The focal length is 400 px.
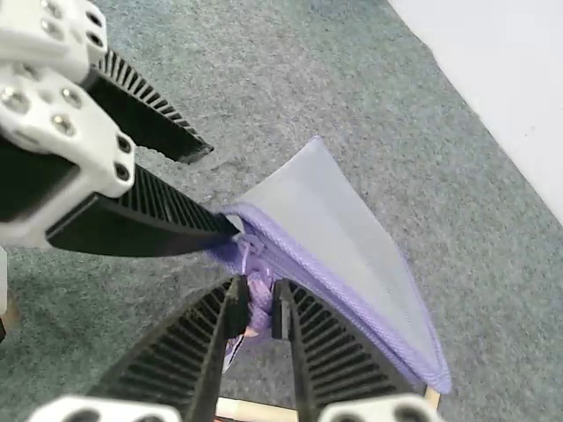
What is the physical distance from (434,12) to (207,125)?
0.328m

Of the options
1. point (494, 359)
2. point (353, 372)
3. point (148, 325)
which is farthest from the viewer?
point (494, 359)

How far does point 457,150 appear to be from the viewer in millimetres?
448

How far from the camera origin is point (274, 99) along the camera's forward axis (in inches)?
15.48

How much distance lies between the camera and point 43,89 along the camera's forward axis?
0.305 feet

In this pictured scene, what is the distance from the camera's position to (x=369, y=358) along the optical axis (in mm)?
88

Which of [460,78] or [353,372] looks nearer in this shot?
[353,372]

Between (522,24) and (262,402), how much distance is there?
1.445 ft

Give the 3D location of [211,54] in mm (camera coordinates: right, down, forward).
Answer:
(-78, -156, 394)

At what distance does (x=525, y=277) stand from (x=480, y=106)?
21.1cm

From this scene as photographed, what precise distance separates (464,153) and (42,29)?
1.433 ft

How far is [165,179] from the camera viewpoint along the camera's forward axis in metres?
0.318

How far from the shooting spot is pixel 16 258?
0.854 feet

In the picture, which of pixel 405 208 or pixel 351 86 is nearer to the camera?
pixel 405 208

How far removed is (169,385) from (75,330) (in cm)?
21.1

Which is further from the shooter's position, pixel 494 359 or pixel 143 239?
pixel 494 359

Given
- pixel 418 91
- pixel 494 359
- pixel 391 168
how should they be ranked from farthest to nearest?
1. pixel 418 91
2. pixel 391 168
3. pixel 494 359

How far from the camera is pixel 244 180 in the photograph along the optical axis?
1.121 feet

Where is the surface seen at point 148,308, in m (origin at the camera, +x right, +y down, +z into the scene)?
(-0.097, 0.066, 0.272)

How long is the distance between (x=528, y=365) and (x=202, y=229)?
13.54 inches

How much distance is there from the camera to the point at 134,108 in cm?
14.3

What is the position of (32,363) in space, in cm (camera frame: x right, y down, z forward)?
(-15.5, 9.2, 23.8)

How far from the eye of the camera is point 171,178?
0.320m
